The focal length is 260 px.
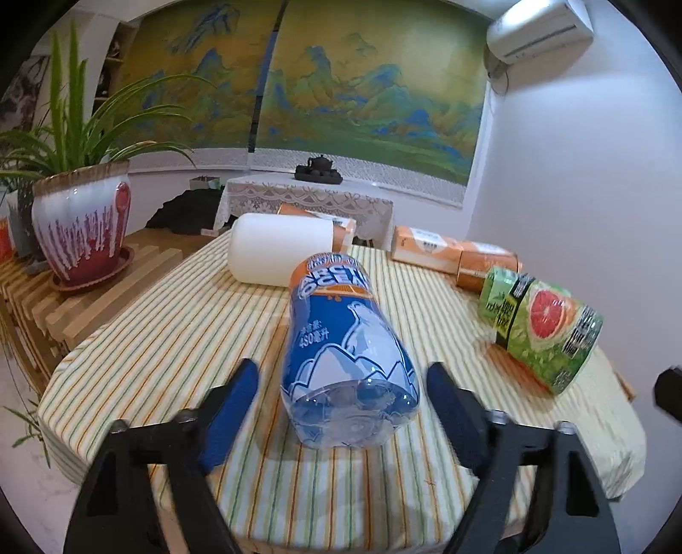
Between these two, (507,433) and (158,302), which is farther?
(158,302)

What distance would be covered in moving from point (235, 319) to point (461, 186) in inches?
72.31

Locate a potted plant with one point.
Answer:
[83, 226]

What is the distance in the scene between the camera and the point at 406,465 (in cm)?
12.0

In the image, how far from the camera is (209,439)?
0.198 feet

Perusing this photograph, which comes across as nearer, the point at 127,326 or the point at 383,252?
the point at 127,326

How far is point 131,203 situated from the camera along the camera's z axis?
1.649 m

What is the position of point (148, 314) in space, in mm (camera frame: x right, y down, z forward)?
(-173, 21, 186)

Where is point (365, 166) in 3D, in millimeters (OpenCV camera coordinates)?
(149, -818, 1589)

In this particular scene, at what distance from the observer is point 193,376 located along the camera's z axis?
0.482ft

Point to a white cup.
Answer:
[279, 249]

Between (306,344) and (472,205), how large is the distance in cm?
192.3

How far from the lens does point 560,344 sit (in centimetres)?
15.3

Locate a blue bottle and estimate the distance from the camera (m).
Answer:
[345,354], 0.101 m

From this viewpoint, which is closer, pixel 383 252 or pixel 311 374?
pixel 311 374

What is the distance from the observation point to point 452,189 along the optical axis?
1.622 m

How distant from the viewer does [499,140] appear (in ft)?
4.230

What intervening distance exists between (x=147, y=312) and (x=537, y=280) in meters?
0.365

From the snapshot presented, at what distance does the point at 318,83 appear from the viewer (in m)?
1.315
